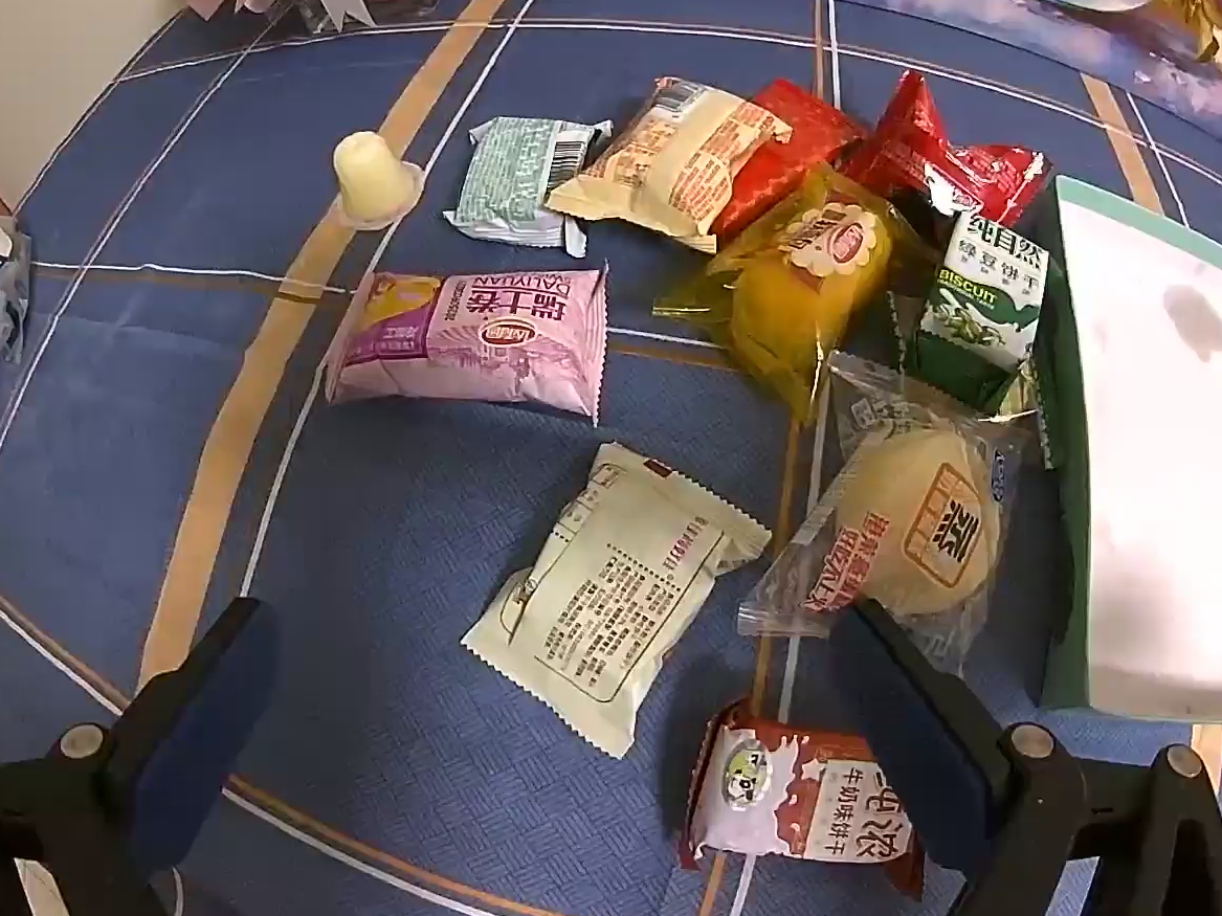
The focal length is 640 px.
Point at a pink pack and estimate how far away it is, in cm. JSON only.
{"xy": [472, 345], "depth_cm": 21.4}
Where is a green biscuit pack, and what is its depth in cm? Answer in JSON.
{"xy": [985, 304], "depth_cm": 17.8}
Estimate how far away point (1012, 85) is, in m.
0.283
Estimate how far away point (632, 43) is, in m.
0.334
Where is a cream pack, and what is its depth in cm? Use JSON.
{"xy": [619, 602], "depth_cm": 18.8}
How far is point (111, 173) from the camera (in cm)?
38.7
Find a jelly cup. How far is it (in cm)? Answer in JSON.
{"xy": [370, 175], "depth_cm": 27.8}
